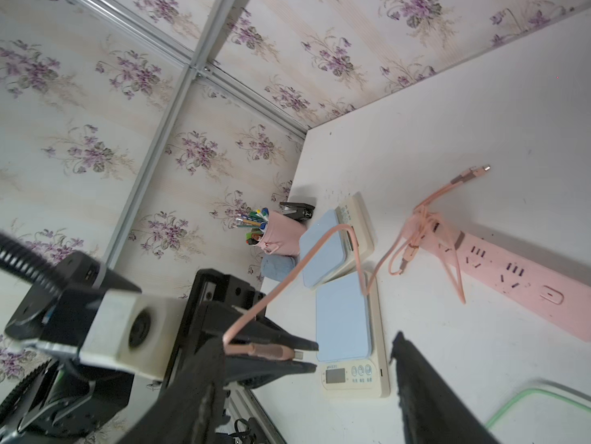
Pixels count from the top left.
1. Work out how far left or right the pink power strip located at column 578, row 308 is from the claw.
0.250 m to the right
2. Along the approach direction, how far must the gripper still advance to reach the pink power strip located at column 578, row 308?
around 0.121 m
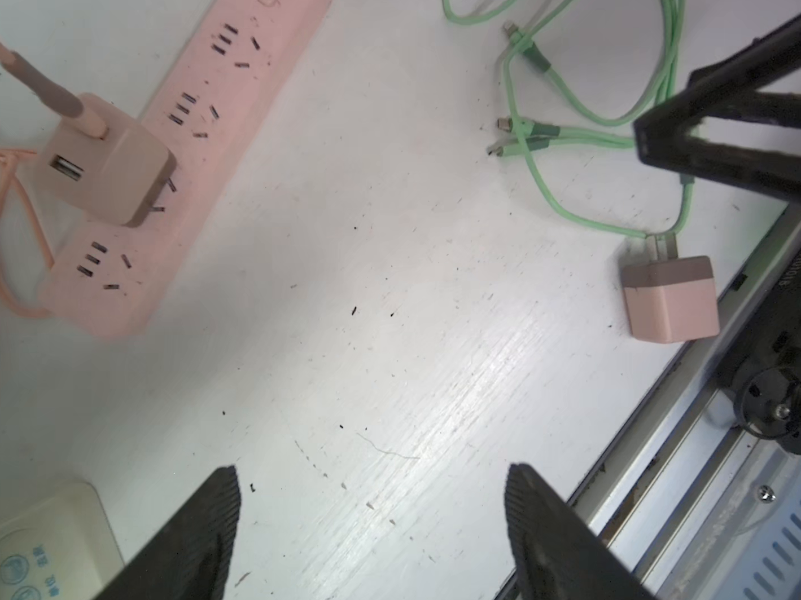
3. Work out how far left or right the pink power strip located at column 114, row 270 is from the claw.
0.129 m to the left
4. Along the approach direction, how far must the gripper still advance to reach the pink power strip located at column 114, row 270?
around 0.107 m
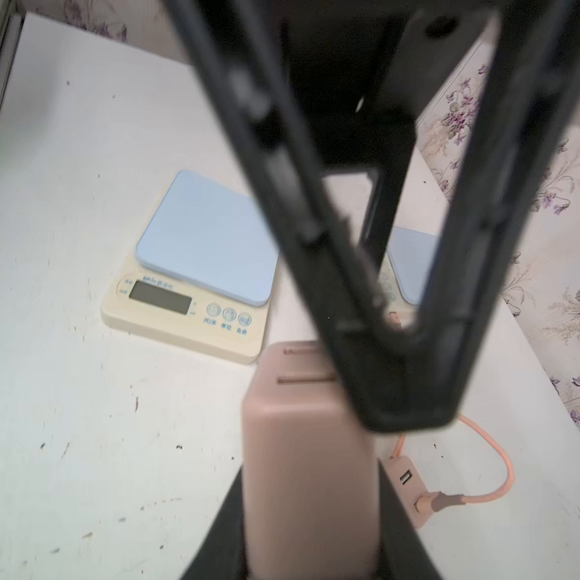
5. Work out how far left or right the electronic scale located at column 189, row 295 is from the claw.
0.114 m to the left
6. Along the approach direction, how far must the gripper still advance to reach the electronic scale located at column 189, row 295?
around 0.197 m
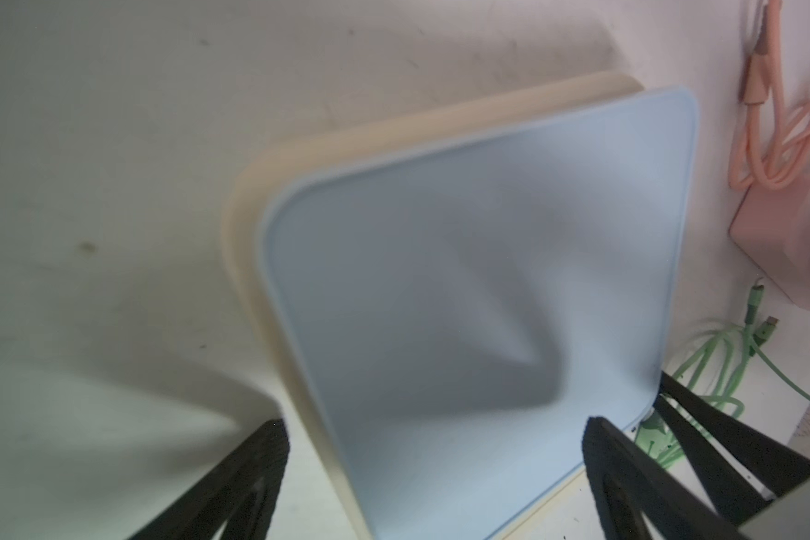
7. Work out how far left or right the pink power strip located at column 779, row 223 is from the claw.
0.202 m to the right
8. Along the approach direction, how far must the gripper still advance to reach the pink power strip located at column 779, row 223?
around 0.109 m
